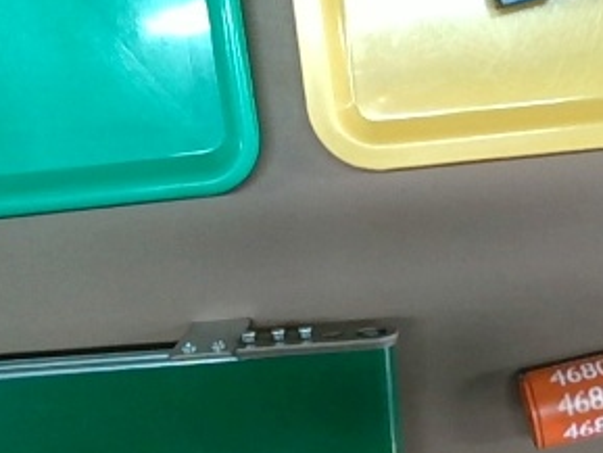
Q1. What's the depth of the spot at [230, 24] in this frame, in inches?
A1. Somewhere near 17.0 in.

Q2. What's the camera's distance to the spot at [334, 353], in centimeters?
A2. 40.7 cm, roughly.

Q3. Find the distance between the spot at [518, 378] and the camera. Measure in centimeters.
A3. 46.5 cm or so.

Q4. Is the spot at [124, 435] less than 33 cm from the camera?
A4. no

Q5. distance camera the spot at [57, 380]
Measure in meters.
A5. Approximately 0.419 m.

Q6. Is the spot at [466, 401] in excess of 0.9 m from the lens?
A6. no

